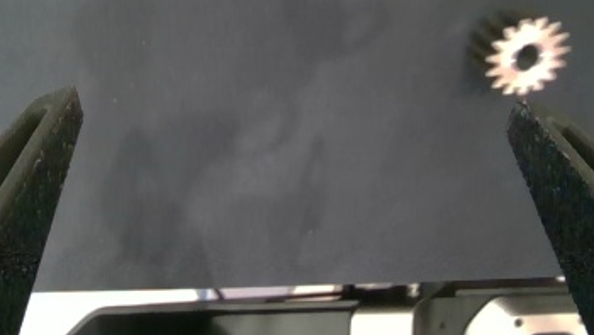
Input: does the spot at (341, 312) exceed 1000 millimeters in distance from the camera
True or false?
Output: False
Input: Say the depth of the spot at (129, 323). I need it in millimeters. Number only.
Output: 410
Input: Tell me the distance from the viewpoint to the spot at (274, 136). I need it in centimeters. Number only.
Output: 31.7
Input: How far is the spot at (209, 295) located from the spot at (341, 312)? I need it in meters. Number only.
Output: 0.108
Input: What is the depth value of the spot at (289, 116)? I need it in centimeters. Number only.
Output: 31.2
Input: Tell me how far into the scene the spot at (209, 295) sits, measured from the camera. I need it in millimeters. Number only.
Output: 417
